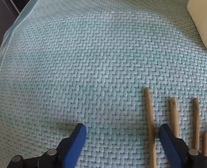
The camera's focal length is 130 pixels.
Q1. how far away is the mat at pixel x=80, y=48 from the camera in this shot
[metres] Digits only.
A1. 0.145

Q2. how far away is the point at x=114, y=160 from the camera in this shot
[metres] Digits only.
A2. 0.099

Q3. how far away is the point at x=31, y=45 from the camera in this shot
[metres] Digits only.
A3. 0.161

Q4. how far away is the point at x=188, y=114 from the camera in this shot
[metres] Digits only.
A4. 0.103

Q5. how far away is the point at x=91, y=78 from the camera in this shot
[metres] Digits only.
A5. 0.129

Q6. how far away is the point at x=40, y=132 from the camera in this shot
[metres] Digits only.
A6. 0.117

